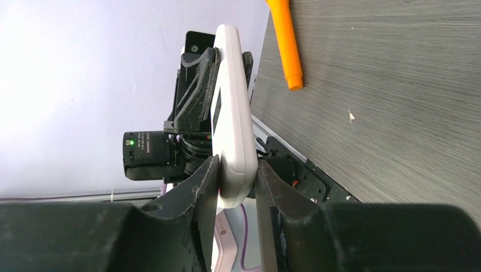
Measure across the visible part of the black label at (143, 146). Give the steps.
Actual size: about 3.2 cm
Opposite edges: (143, 132), (143, 158)
Apparent size = 158 - 132 = 26 px
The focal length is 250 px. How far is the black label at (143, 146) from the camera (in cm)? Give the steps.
Distance from the camera = focal length * actual size / apparent size = 250 * 3.2 / 26 = 30.8 cm
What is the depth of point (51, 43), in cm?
50.7
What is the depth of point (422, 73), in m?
0.262
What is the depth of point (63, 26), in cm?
50.1
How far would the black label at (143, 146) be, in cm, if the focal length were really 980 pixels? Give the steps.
Distance from the camera = focal length * actual size / apparent size = 980 * 3.2 / 26 = 120.6 cm
